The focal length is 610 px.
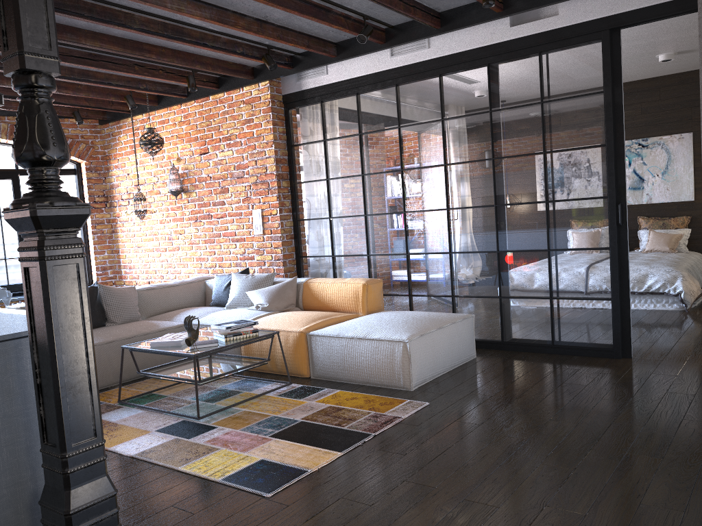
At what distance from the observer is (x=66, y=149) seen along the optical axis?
1.97 meters

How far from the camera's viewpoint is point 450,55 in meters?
5.00

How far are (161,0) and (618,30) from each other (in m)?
3.13

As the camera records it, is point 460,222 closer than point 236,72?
Yes

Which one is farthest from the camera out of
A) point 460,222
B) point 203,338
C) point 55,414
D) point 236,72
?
point 236,72

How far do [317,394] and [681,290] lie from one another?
4.14m

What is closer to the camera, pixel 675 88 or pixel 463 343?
pixel 463 343

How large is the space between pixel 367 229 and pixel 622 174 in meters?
2.25

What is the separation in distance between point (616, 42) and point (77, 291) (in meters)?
3.98

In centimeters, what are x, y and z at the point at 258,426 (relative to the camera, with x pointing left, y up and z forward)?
(53, -92, 350)

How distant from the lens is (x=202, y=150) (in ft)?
21.7

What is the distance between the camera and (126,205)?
7573mm

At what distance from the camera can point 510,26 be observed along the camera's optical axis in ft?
15.4

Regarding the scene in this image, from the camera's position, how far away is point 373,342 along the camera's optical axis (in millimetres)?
4157

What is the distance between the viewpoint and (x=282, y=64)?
18.3 ft

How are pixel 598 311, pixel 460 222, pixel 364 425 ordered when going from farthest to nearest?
pixel 460 222
pixel 598 311
pixel 364 425

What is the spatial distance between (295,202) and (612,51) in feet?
10.4

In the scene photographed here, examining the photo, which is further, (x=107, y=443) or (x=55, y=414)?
(x=107, y=443)

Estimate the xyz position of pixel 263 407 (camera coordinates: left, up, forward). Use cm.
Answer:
(55, -89, 385)

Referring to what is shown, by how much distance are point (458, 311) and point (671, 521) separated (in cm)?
309

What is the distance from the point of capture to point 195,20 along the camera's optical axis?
4556mm

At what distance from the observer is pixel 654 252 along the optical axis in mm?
7548

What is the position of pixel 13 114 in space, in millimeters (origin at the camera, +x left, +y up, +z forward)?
(3946, 1781, 7105)
